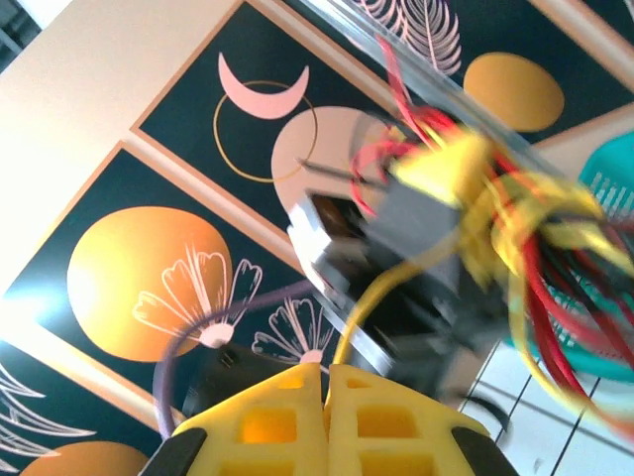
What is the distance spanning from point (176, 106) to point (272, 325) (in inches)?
16.35

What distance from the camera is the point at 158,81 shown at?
2.196ft

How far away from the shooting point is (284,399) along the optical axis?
7.3 centimetres

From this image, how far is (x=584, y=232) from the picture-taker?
13.4 centimetres

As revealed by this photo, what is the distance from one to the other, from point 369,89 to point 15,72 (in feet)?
1.97

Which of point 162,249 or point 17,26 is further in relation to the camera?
point 17,26

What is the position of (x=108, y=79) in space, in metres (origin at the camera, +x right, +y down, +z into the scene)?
(-0.350, -0.272, 0.651)

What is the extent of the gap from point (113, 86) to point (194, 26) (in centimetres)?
17.8

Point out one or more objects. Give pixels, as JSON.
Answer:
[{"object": "single yellow wire", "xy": [369, 298]}]

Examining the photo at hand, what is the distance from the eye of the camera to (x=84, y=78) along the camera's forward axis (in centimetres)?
64.3

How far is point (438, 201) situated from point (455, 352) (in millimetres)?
70

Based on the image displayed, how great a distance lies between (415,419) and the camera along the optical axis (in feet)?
0.22

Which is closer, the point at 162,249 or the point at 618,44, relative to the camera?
the point at 618,44

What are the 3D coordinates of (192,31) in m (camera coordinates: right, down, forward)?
(-0.219, -0.372, 0.686)

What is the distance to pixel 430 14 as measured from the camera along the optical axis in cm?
64.0

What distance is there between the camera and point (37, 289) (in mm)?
614

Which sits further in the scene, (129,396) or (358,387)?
(129,396)

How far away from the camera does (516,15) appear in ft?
1.82
